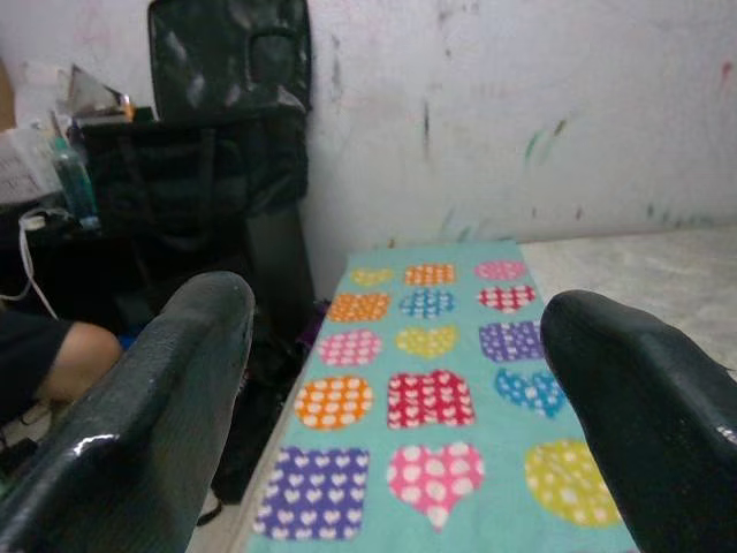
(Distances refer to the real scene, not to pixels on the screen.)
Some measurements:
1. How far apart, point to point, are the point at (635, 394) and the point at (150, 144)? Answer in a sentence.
Measured in 3D, the distance from the point at (635, 394) to the point at (150, 144) is 44.0 inches.
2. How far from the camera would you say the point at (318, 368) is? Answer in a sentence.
From the viewpoint of this photo, the point at (318, 368) is 33.7 inches away.
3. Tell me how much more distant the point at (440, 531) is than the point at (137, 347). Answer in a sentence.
From the viewpoint, the point at (440, 531) is farther than the point at (137, 347) by approximately 17.7 inches.
